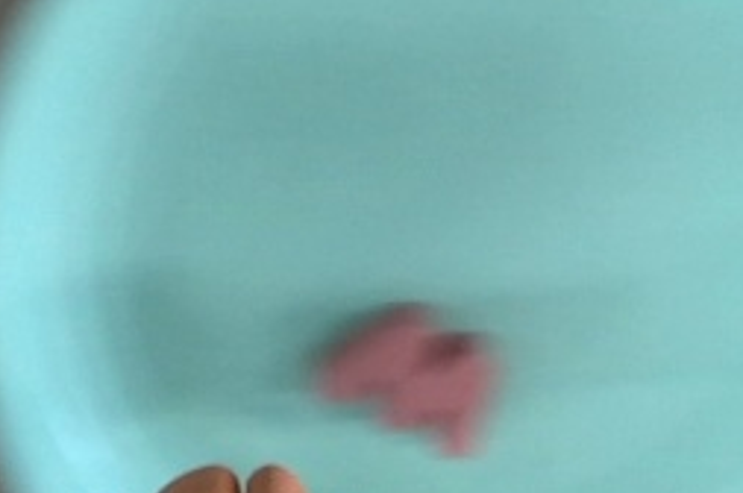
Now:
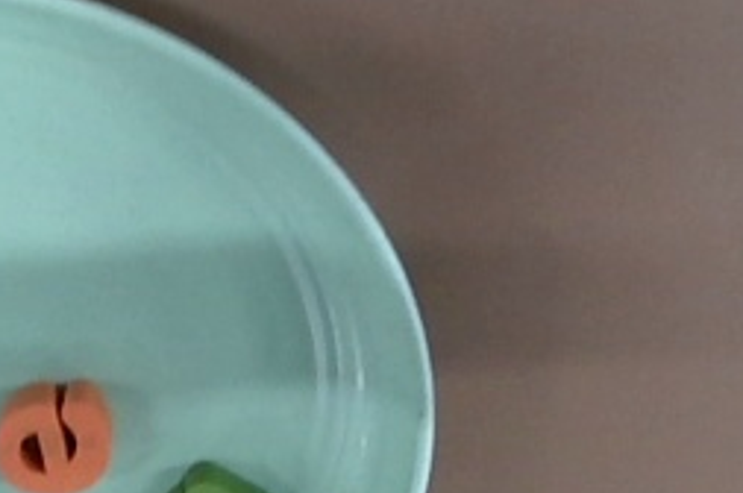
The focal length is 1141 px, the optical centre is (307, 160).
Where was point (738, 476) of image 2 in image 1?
out of view
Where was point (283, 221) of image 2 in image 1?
out of view
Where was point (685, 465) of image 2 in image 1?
out of view
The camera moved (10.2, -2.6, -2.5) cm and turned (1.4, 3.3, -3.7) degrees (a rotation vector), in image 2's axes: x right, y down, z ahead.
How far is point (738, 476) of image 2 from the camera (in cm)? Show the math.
In image 1: out of view, so can't triangulate
Depth ≈ 27.7 cm
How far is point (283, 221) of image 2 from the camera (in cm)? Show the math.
In image 1: out of view, so can't triangulate
Depth ≈ 23.3 cm
